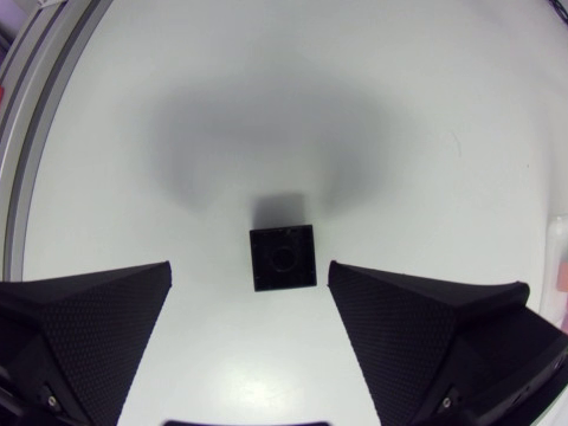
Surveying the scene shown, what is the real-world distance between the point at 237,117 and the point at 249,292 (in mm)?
106

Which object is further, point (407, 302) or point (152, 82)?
point (152, 82)

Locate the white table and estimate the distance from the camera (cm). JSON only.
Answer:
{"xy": [360, 130], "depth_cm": 16.2}

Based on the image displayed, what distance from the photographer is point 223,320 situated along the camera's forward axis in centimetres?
15.1

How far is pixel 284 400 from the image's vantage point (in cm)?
15.1

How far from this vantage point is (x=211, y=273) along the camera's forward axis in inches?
5.98

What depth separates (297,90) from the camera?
16.0cm

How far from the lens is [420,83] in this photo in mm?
167

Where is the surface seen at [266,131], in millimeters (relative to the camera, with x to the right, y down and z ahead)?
(-10, -49, 158)

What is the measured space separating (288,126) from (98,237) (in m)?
0.144

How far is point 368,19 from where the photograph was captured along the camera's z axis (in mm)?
168

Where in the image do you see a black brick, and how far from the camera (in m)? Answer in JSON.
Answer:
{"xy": [282, 257], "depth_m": 0.135}

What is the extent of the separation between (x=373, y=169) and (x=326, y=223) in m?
0.045

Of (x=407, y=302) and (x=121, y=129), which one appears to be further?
(x=121, y=129)

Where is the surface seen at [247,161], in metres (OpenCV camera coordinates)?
(-0.021, -0.030, 0.156)

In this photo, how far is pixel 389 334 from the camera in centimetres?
6.7

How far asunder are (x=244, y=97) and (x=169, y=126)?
0.168 feet

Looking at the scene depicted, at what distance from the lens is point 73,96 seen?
150 mm
